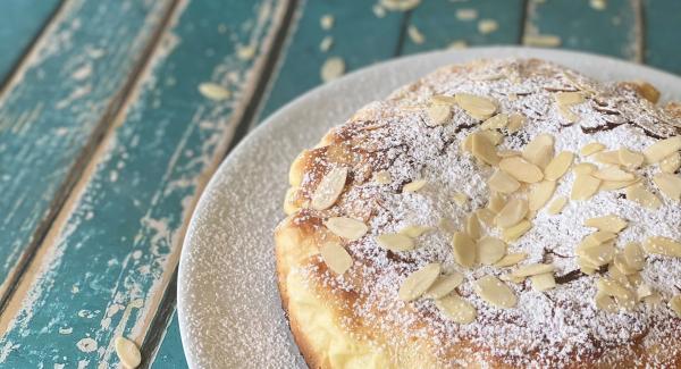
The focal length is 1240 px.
From the toasted almond flake near (419, 282) to the sliced almond near (607, 223) it is 8 centimetres.
The toasted almond flake near (419, 282) has a depth from the camera of 46 centimetres.
As for the spot at (379, 81) and the spot at (344, 240), the farther away is the spot at (379, 81).
The distance from the camera to the sliced almond near (607, 223) is 48 centimetres.
The range from the camera to the spot at (442, 170) is 50 centimetres.
The distance between the lens and the spot at (171, 191) is 63 centimetres.
